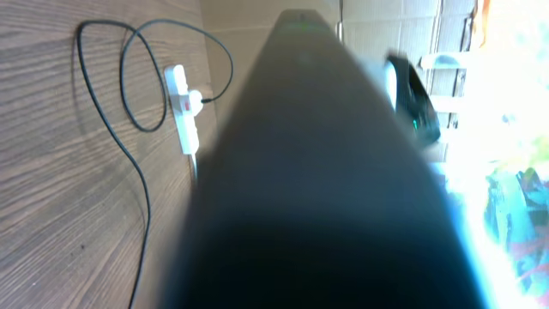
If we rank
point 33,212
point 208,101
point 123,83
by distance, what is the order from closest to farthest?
point 33,212 < point 123,83 < point 208,101

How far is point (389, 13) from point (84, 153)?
912 mm

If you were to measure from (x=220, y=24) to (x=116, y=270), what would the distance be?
2.568 feet

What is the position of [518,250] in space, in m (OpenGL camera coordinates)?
(1.051, -0.411, -1.192)

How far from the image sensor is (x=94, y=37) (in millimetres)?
380

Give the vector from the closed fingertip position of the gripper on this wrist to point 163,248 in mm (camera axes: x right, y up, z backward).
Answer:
(-220, -151, -453)

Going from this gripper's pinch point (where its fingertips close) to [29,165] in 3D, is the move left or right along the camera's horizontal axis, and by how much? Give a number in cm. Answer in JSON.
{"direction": "left", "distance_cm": 24.5}

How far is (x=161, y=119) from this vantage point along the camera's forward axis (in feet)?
1.870

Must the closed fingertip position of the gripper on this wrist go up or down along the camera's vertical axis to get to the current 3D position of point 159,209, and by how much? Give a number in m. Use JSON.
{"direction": "down", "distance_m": 0.073}

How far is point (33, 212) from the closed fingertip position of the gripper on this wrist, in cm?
30.5

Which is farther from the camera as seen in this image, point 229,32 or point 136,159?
point 229,32

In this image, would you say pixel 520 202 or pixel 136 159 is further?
pixel 520 202

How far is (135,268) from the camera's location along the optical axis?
45.1 cm

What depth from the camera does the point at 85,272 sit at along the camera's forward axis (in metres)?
0.342

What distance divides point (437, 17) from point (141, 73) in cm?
88.6

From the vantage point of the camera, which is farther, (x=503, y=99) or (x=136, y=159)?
(x=503, y=99)

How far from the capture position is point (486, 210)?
44.69 inches

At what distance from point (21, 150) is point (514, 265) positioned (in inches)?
66.40

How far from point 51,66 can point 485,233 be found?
4.922 feet

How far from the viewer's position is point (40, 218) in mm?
285

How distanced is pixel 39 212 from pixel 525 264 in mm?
1685

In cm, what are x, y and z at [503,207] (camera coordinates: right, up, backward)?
(93.4, -21.3, -112.6)

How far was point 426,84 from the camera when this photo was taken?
95.0 cm

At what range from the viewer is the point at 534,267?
3.973 ft

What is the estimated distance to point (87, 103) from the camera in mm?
362

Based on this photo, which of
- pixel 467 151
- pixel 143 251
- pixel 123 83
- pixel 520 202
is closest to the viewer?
pixel 123 83

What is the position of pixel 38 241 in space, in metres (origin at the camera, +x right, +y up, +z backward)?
(-0.242, -0.088, -0.281)
